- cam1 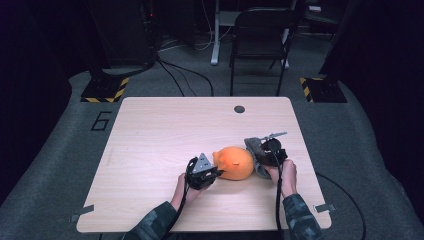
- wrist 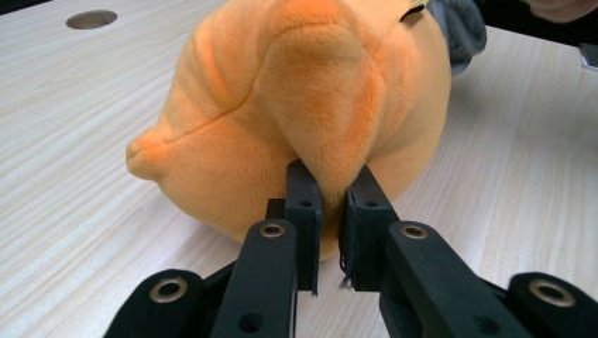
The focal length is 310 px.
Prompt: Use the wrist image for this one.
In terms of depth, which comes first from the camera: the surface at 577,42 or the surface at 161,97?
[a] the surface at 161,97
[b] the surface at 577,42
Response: [a]

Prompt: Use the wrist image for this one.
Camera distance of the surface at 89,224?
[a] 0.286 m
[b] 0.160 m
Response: [b]

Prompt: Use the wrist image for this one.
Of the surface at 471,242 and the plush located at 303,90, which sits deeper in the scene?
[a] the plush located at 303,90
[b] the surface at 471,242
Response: [b]

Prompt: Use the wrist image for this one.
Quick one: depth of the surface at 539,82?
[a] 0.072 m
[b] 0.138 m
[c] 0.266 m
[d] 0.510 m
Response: [c]

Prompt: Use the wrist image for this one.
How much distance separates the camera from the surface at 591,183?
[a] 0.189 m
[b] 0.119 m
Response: [a]

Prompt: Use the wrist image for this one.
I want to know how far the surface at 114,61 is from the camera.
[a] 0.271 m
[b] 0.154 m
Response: [a]

